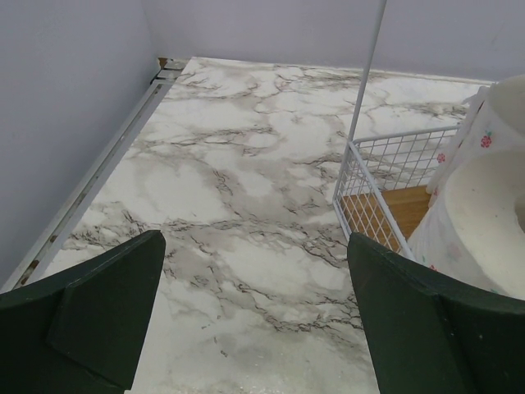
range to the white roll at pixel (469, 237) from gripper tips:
10.7 cm.
